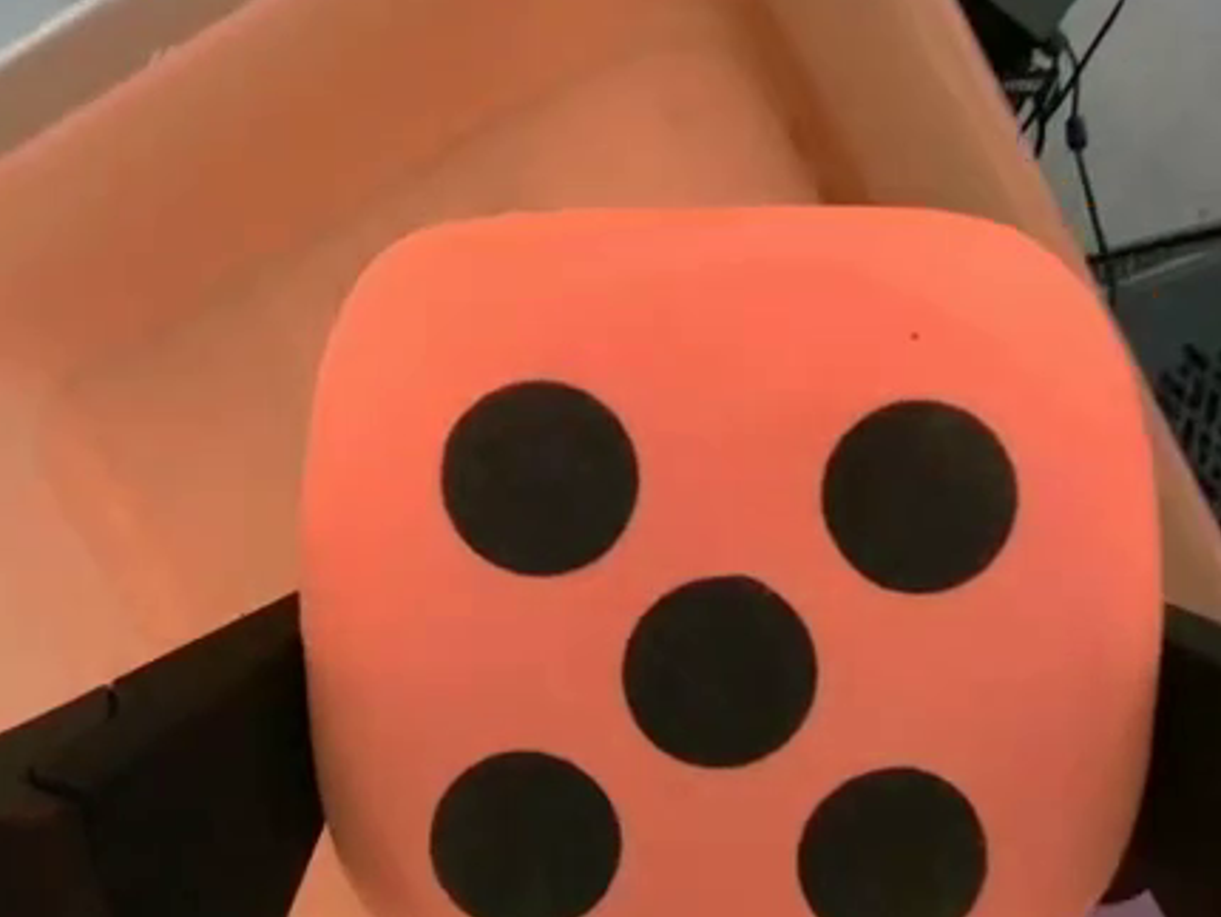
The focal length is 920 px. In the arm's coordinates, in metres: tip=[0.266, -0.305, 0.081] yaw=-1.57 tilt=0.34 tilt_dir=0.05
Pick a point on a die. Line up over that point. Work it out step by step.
Die: pixel (736, 589)
Going straight down, the gripper lands at: (700, 606)
Error right in the picture ≈ 0.001 m
Error up in the picture ≈ 0.007 m
Picture right, in the arm's axes = (cos(yaw), sin(yaw)) = (cos(-1.57), sin(-1.57)) = (0.001, -1.000)
Picture up, in the arm's axes = (-sin(yaw), cos(yaw)) = (1.000, 0.001)
Move = error right · picture right + error up · picture up = 0.001 · (0.001, -1.000) + 0.007 · (1.000, 0.001) = (0.007, -0.001) m
Goal = tip + move = (0.266, -0.305) + (0.007, -0.001) = (0.273, -0.306) m
Length of the move = √(0.007² + (-0.001)²) = 0.007 m
Lined up already (within 0.02 m)? 0.007 < 0.02, so yes
